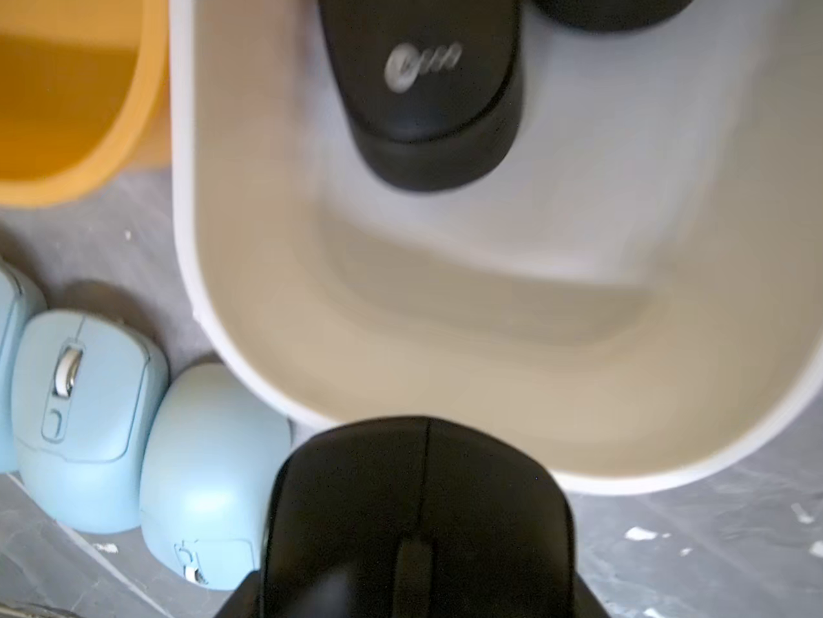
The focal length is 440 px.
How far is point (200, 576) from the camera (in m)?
0.196
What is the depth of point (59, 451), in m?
0.176
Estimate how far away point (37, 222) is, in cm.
18.6
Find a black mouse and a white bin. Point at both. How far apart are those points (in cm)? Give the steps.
Black mouse: pixel (419, 15), depth: about 11.7 cm
White bin: pixel (614, 306), depth: about 16.6 cm
Difference across the image: about 10.3 cm
Depth difference = 16.6 - 11.7 = 4.9 cm
Total distance = sqrt(difference across the image^2 + depth difference^2) = sqrt(10.3^2 + 4.9^2) = 11.4 cm
